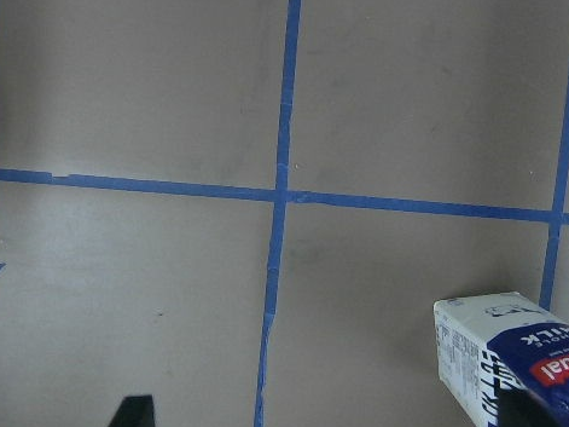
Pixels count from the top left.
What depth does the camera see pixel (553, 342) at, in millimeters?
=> 349mm
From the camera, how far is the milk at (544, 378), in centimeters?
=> 32.4cm
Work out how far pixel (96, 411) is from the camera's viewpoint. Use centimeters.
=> 49.3cm
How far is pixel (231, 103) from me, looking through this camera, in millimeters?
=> 460mm
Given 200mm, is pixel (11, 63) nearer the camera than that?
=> no
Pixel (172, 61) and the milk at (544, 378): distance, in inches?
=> 13.8in
